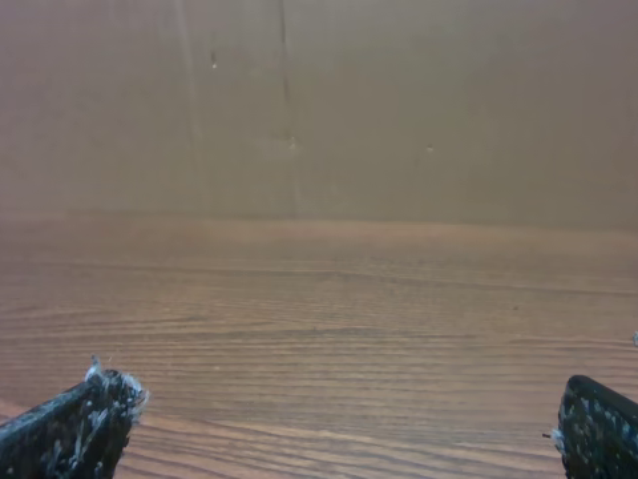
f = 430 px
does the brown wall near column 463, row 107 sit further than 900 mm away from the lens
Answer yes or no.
No
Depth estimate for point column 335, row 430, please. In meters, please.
0.307 m
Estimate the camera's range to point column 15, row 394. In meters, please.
0.364 m
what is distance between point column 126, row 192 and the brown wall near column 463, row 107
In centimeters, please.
52.0 cm
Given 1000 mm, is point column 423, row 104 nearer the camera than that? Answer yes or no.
Yes
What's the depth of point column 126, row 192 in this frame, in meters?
0.699 m
